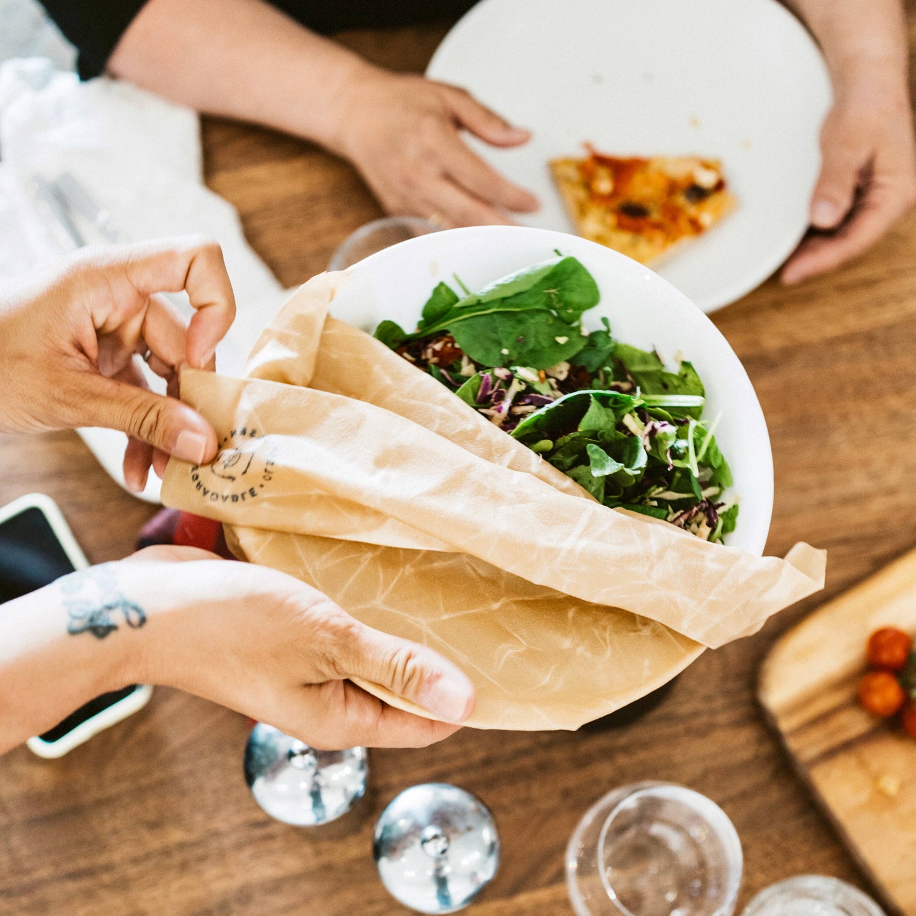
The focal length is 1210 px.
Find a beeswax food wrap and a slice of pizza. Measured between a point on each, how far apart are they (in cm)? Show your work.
Beeswax food wrap: pixel (460, 530), depth ≈ 49.3 cm
Slice of pizza: pixel (642, 199), depth ≈ 74.6 cm
Difference across the image ≈ 21.9 cm
Depth difference = 74.6 − 49.3 = 25.3 cm
Distance = √(difference across the image² + depth difference²) = √(21.9² + 25.3²) = 33.5 cm
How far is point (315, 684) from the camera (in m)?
0.52
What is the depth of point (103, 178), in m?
0.72
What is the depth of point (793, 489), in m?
0.65
